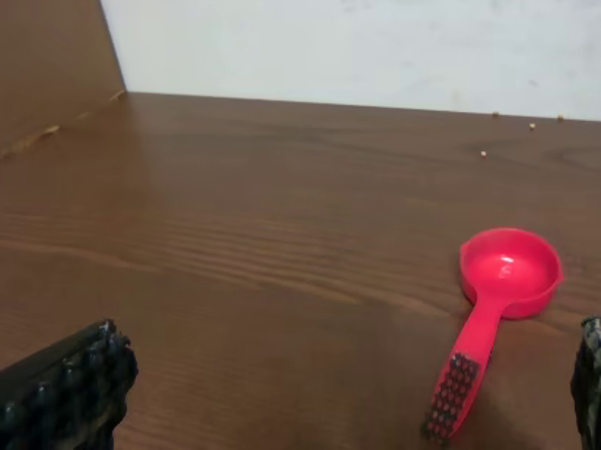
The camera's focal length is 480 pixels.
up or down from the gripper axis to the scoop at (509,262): down
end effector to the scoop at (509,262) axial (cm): 20.8
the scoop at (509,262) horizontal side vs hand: right
